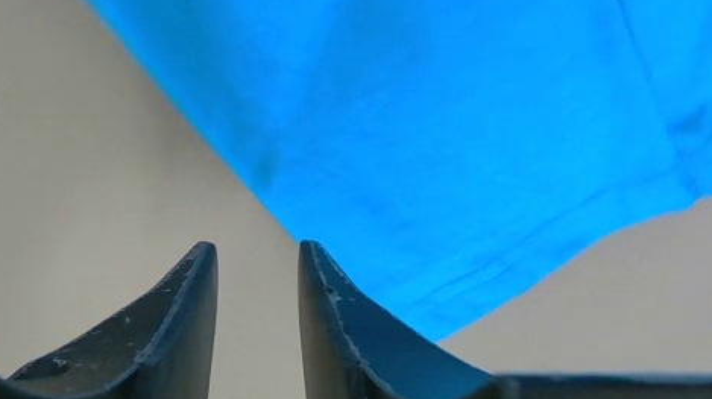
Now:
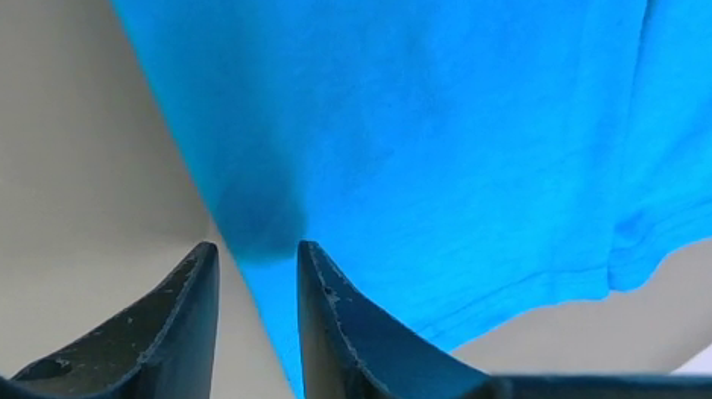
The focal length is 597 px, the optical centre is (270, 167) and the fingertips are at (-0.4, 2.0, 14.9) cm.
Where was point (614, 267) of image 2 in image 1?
[690, 169]
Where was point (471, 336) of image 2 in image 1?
[549, 267]
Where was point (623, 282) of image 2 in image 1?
[707, 186]
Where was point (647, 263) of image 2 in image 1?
out of view
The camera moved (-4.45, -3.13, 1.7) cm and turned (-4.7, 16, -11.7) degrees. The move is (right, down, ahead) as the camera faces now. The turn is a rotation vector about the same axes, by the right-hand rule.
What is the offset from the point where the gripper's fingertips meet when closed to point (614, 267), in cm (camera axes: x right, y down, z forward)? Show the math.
Same point in image 1: (690, 169)
Lens distortion: small
Corrected for the turn = (690, 169) rotated by (4.7, -16, 11.7) degrees = (474, 181)
Disparity in x = 474 - 614 = -140 px
Pixels from centre = 474 - 270 = 204 px
Depth = (focal length * move right - pixels from centre * move ahead) / disparity = (597 * (-4.45) - 204 * 1.7) / (-140) = (-2656.65 - 346.8) / (-140) = -3003.45 / (-140) = 21.5 cm
Right of the camera = (x - centre x) * depth / focal length = (614 - 270) * 21.5 / 597 = 12.4 cm
Down from the camera = (y - centre y) * depth / focal length = (267 - 167) * 21.5 / 597 = 3.6 cm
Offset = (right, down, depth) - fingertips = (12.4, 3.6, 21.5) - (-0.4, 2.0, 14.9) = (12.8, 1.6, 6.6) cm
Would the fingertips close on that exact spot? no
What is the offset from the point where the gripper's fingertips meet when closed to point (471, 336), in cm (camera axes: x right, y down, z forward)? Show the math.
Same point in image 1: (549, 267)
Lens distortion: small
Corrected for the turn = (549, 267) rotated by (4.7, -16, 11.7) degrees = (346, 245)
Disparity in x = 346 - 471 = -125 px
Pixels from centre = 346 - 270 = 76 px
Depth = (focal length * move right - pixels from centre * move ahead) / disparity = (597 * (-4.45) - 76 * 1.7) / (-125) = (-2656.65 - 129.2) / (-125) = -2785.85 / (-125) = 22.3 cm
Right of the camera = (x - centre x) * depth / focal length = (471 - 270) * 22.3 / 597 = 7.5 cm
Down from the camera = (y - centre y) * depth / focal length = (336 - 167) * 22.3 / 597 = 6.3 cm
Offset = (right, down, depth) - fingertips = (7.5, 6.3, 22.3) - (-0.4, 2.0, 14.9) = (7.9, 4.3, 7.4) cm
Would the fingertips close on that exact spot? no
